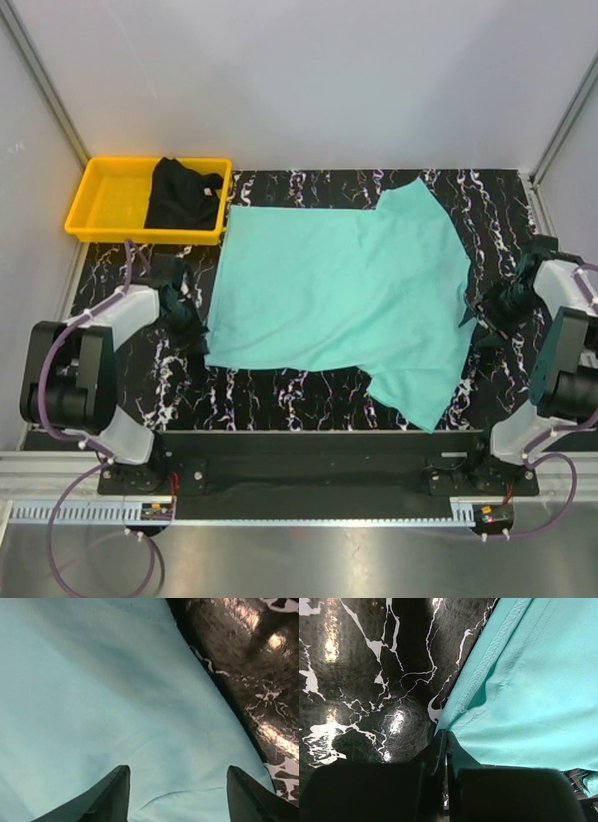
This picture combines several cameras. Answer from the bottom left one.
[INFO] closest between the turquoise t-shirt near (38,679) and point (13,608): point (13,608)
[INFO] point (57,753) vs point (138,698) nearer: point (138,698)
[INFO] farther of point (223,799) and point (44,684): point (223,799)
[INFO] spatial distance point (13,608) to point (223,799) (inches): 7
[INFO] nearer the camera, point (102,764) or point (217,712): point (217,712)
